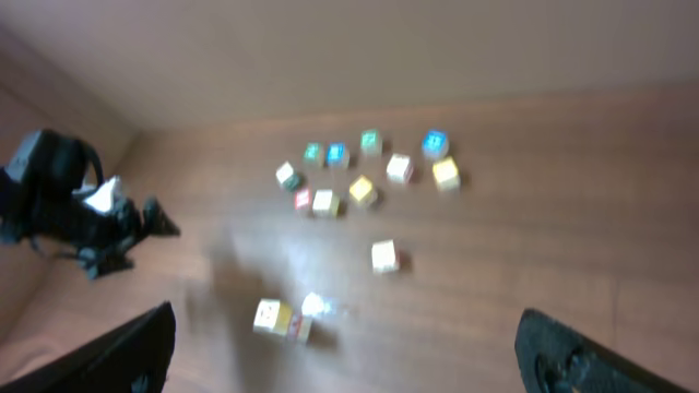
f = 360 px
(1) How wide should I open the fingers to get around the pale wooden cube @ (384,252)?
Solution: Close to 3.8 cm.
